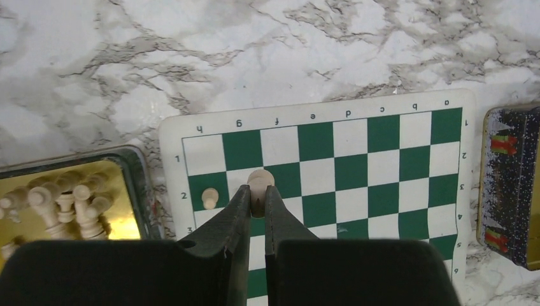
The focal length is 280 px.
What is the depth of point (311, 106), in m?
0.273
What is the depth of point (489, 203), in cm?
31.2
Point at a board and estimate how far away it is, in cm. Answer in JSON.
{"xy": [364, 157], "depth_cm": 29.2}
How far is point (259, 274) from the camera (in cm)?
29.9
